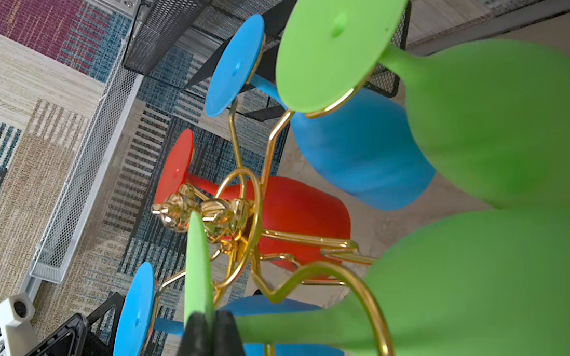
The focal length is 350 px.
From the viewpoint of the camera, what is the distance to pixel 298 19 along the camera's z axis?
0.198 meters

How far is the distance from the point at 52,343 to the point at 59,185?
359 mm

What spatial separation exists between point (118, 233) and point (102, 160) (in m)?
0.147

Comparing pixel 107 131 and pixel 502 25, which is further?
pixel 107 131

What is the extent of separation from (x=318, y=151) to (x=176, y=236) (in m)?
0.523

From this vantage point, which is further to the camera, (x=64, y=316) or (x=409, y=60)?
(x=64, y=316)

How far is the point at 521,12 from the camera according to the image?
1.516 feet

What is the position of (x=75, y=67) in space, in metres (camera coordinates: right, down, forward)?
(-0.412, -0.202, 0.607)

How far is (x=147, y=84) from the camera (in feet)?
2.247

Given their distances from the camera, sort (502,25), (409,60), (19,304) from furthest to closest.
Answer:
1. (502,25)
2. (19,304)
3. (409,60)

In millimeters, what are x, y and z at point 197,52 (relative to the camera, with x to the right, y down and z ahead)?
(-197, -263, 741)

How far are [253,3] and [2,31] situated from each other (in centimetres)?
46.8

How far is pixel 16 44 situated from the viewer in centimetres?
54.7

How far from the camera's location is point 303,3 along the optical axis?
197 mm

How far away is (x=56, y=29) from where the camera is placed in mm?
584

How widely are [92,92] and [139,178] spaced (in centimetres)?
19.0

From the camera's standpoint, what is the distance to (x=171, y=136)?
2.349ft

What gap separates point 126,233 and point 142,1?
16.59 inches

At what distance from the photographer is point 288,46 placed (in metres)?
0.199

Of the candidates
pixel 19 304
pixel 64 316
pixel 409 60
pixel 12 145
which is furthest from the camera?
pixel 64 316

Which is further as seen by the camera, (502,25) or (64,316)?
(64,316)

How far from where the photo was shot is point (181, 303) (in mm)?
742

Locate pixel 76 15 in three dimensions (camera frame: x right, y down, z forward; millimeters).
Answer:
(-413, -302, 604)
